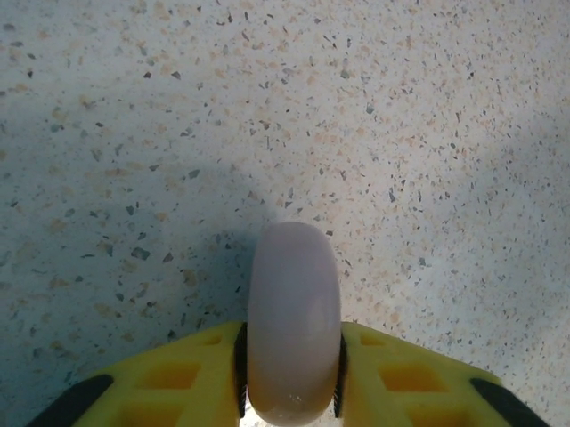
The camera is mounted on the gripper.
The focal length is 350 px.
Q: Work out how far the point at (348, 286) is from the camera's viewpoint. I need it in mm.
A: 129
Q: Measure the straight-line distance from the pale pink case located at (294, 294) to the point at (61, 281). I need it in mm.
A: 61
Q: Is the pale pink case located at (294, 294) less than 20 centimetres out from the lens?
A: Yes
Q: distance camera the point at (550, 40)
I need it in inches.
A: 8
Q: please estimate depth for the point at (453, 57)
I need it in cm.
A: 17
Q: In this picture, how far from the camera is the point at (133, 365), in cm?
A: 7
